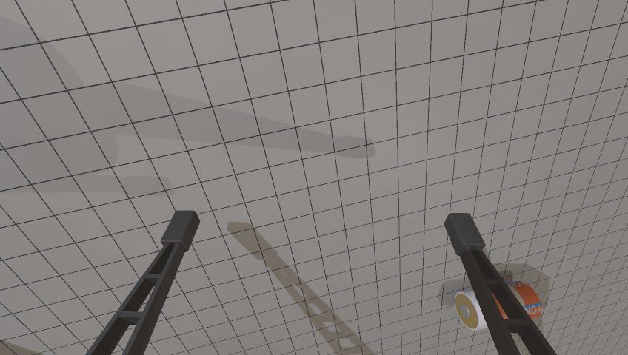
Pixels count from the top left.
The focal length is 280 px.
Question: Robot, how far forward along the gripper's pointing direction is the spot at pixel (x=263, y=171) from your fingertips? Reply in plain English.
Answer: That'd be 25 mm.

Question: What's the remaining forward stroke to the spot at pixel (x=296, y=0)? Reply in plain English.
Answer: About 48 mm along the axis.

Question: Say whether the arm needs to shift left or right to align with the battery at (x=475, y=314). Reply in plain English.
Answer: From what I can see, right.

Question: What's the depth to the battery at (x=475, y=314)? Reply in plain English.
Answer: Somewhere near 191 mm.

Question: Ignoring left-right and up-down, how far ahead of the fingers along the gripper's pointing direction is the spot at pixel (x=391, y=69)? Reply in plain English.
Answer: 50 mm more.

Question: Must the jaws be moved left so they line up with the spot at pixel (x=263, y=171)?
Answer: yes

